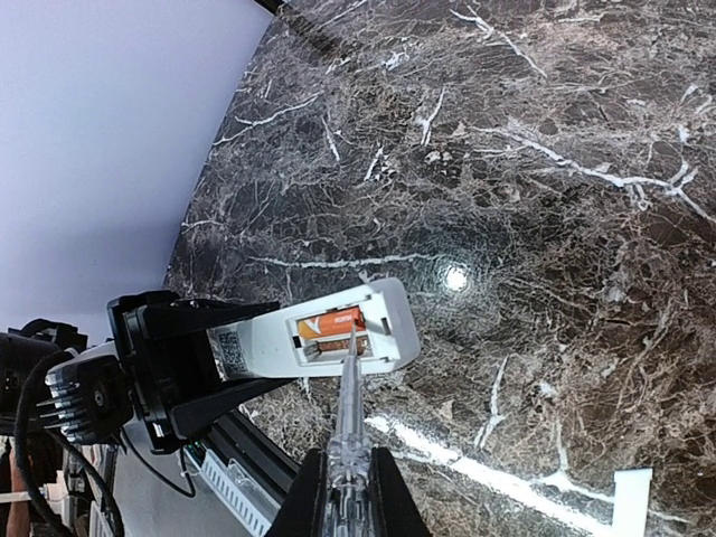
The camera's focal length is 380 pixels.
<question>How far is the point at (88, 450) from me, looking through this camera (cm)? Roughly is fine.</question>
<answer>80 cm</answer>
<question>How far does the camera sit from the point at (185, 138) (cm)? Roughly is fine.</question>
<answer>67 cm</answer>
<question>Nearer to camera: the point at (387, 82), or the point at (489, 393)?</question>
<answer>the point at (489, 393)</answer>
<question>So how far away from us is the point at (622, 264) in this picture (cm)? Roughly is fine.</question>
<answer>22 cm</answer>
